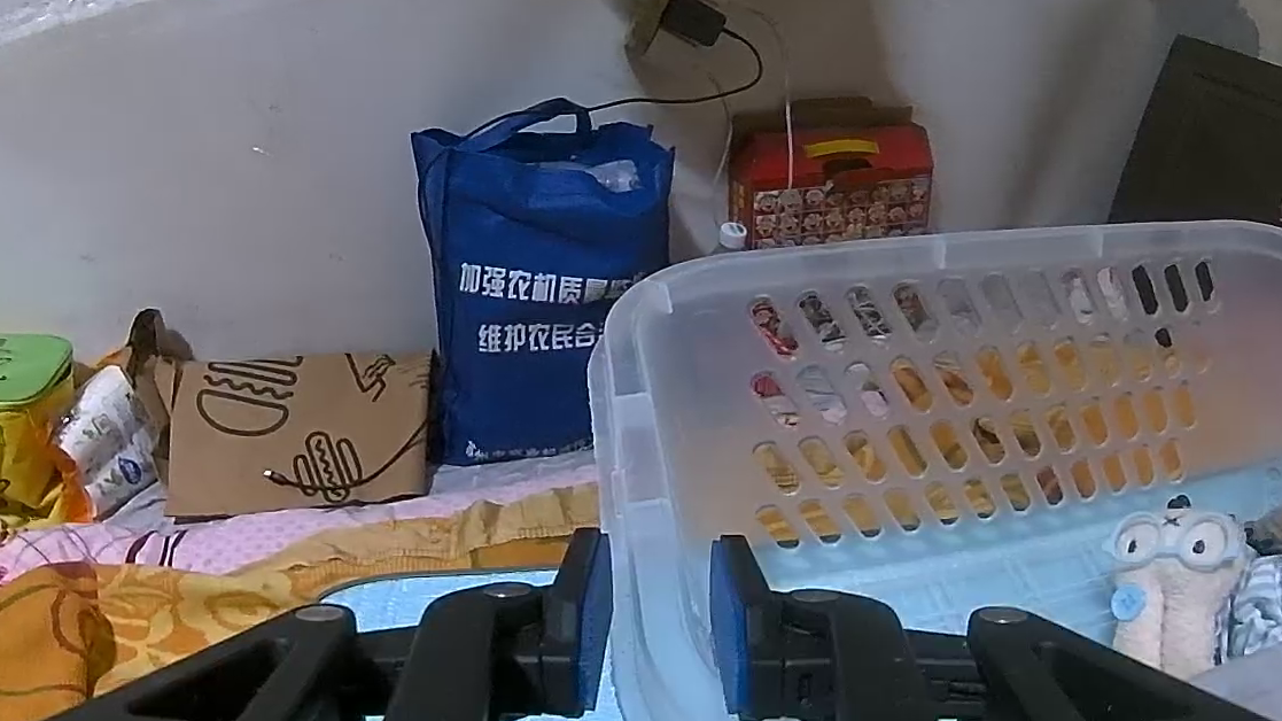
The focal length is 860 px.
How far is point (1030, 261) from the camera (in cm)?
25.9
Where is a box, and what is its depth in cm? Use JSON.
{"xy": [853, 176], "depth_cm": 97.8}
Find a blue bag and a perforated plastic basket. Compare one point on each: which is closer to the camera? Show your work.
Blue bag: pixel (541, 227), depth ~ 79.5 cm
Perforated plastic basket: pixel (930, 425), depth ~ 27.0 cm
Depths: 27.0 < 79.5
Answer: perforated plastic basket
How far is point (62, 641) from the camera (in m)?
0.525
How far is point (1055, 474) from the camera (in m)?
0.286
